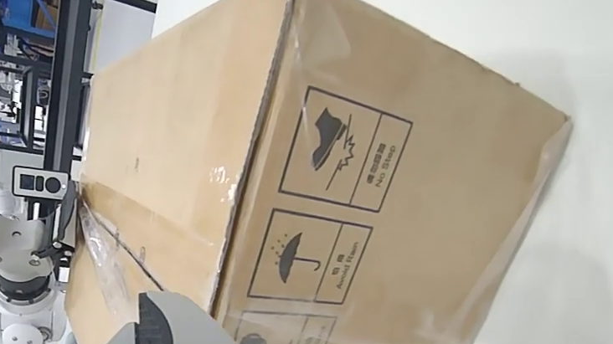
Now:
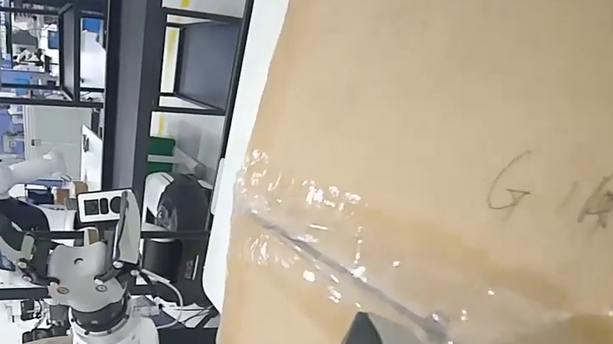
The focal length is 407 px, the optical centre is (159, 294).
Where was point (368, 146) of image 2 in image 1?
[113, 157]
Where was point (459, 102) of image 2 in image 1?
[130, 130]
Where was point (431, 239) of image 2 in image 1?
[121, 198]
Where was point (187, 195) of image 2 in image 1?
hidden
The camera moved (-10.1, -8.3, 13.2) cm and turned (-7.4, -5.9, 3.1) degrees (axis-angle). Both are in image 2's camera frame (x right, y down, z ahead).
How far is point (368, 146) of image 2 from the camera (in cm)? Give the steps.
Same point in image 1: (113, 157)
Lens distortion: too large to triangulate
Estimated depth ≈ 16.9 cm
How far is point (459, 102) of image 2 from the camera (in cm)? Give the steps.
Same point in image 1: (130, 130)
Lens distortion: too large to triangulate
Estimated depth ≈ 13.0 cm
